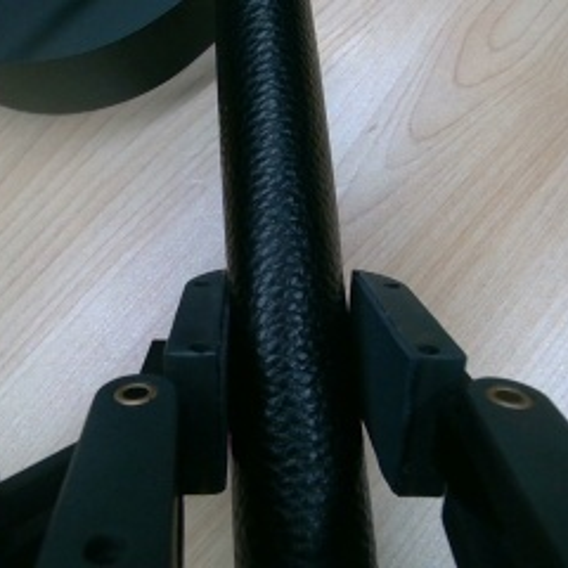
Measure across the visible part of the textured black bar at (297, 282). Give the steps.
True size ≈ 2.1 cm
Edge pixels: (230, 286), (341, 281)
Size in pixels = √((341 − 230)² + (286 − 281)²) = 111 px
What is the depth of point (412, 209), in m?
0.18
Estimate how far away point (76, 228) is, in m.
0.20
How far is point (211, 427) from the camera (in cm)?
7.7
